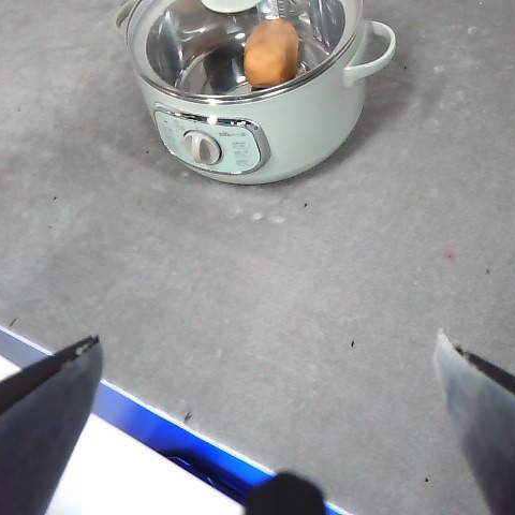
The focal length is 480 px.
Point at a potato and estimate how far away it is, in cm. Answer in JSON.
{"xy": [270, 52], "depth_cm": 50.9}
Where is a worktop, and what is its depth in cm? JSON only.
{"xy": [378, 269], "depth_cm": 47.8}
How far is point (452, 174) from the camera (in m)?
0.522
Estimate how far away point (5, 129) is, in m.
0.643
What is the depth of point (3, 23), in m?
0.766
